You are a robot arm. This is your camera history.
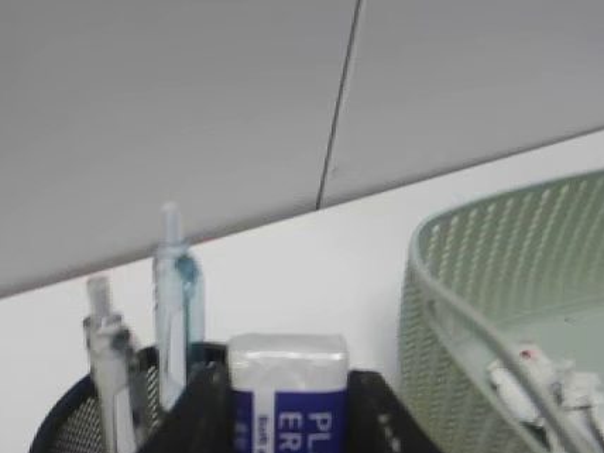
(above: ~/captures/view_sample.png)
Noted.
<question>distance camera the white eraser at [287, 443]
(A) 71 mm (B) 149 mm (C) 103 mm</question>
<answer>(C) 103 mm</answer>
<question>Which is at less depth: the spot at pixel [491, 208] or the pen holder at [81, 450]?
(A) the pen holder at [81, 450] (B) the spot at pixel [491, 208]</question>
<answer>(A) the pen holder at [81, 450]</answer>
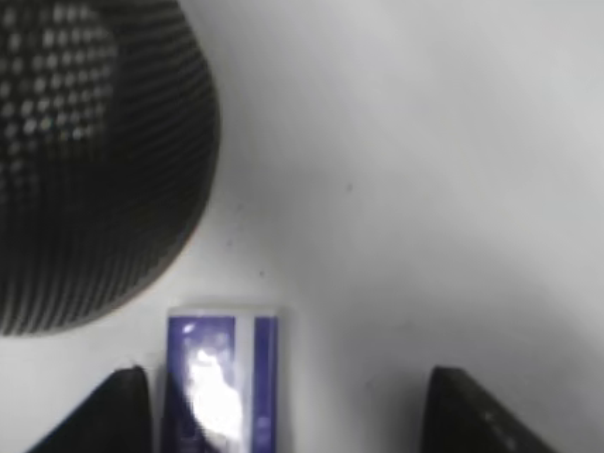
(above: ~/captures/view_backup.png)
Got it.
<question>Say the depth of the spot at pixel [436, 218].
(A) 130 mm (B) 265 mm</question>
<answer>(A) 130 mm</answer>
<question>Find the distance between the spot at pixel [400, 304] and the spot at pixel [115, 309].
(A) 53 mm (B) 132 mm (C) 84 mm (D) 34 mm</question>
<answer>(A) 53 mm</answer>
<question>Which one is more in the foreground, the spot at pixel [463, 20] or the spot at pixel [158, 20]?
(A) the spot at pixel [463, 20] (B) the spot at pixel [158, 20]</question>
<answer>(B) the spot at pixel [158, 20]</answer>
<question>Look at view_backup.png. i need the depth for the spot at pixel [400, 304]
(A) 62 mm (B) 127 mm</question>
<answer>(B) 127 mm</answer>
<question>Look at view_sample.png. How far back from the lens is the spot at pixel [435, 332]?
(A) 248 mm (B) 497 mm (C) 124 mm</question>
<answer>(A) 248 mm</answer>
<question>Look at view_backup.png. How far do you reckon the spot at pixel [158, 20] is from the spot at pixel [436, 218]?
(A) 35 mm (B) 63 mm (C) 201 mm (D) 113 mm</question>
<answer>(B) 63 mm</answer>
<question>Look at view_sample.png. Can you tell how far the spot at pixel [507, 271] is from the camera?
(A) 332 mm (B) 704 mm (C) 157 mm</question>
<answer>(A) 332 mm</answer>
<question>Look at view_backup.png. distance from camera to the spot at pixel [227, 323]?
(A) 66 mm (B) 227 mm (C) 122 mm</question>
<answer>(C) 122 mm</answer>
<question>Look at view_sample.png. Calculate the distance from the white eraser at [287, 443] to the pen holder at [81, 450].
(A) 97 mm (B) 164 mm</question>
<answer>(A) 97 mm</answer>
